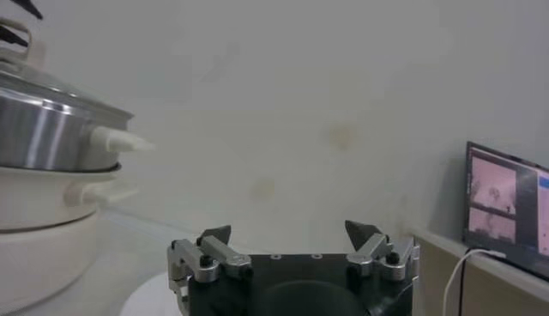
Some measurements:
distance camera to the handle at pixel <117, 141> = 0.29 meters
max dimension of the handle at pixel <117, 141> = 0.07 meters
